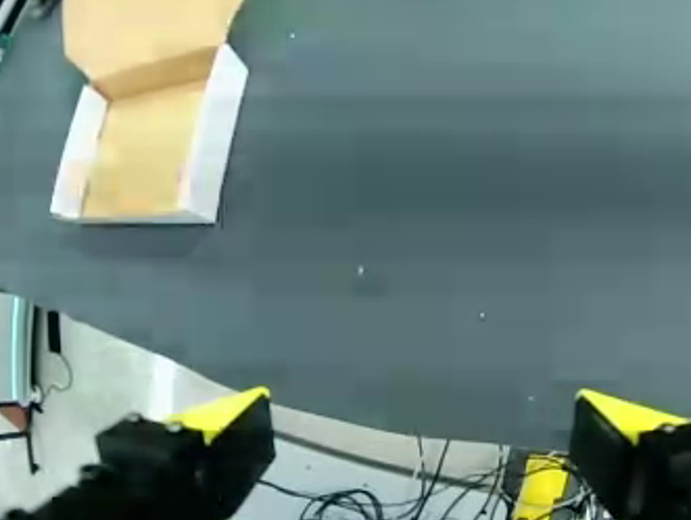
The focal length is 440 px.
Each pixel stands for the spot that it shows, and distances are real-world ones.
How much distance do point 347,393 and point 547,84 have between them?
26.1 centimetres

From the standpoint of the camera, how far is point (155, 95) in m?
0.40

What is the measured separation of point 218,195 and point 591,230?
28.3 cm

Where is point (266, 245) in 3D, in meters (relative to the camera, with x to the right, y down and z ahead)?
(-0.060, -0.010, 0.327)

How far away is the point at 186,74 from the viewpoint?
361mm

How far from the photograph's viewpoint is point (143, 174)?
38.2 centimetres

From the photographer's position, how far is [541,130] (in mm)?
270

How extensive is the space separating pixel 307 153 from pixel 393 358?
163 mm

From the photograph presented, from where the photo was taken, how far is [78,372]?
4.685ft

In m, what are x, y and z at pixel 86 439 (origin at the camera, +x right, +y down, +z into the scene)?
(-1.029, 0.696, 1.384)

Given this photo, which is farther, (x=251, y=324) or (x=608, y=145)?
(x=251, y=324)

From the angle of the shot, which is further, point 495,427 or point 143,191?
point 143,191

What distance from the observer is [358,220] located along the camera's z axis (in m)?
0.30

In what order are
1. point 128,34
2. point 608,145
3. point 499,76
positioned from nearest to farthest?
point 608,145, point 499,76, point 128,34

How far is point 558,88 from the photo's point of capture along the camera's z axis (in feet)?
0.88

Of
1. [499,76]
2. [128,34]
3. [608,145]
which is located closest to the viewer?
[608,145]

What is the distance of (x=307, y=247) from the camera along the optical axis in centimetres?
31.5

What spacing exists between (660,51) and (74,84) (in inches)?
25.87

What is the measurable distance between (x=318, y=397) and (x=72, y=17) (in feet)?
1.50

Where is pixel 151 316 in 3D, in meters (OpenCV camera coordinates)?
(-0.173, 0.051, 0.359)

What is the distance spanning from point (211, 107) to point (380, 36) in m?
0.15

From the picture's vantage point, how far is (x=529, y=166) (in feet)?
0.88
